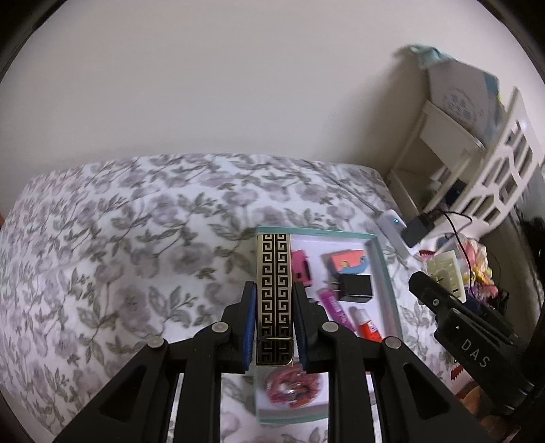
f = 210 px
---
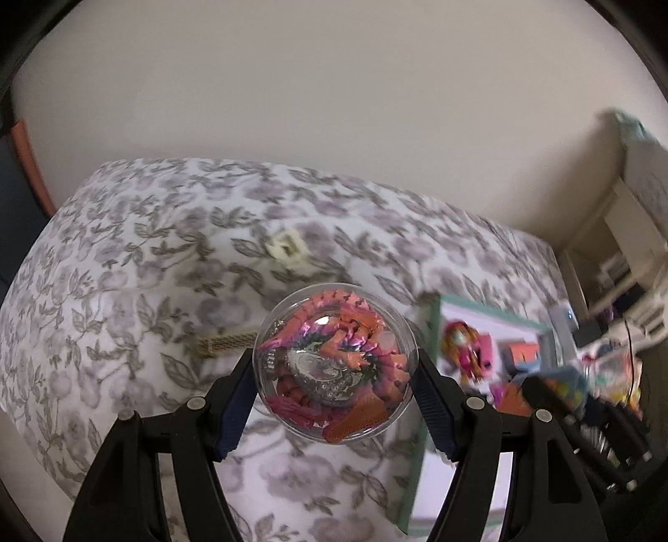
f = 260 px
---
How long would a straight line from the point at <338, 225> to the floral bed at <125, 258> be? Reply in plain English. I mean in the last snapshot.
~353 millimeters
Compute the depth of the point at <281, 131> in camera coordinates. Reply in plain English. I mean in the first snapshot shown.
Looks like 479 millimeters.
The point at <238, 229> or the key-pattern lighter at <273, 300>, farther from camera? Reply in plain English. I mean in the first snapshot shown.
Farther: the point at <238, 229>
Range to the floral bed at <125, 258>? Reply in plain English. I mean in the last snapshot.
It's roughly 312 millimeters from the lens.
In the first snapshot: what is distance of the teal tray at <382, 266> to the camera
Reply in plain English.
Approximately 339 millimeters.
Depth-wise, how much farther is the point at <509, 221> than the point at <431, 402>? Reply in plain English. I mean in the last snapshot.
Looks like 396 millimeters.
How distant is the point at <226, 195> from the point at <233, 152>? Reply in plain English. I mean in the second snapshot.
146 millimeters or so.
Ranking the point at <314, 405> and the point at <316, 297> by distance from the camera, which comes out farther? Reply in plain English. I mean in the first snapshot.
The point at <316, 297>.
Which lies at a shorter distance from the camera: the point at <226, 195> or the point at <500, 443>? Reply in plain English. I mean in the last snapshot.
The point at <500, 443>, it seems.
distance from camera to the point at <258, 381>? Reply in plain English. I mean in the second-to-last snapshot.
Somewhere near 226 millimeters.
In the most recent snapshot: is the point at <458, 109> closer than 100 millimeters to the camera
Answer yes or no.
no
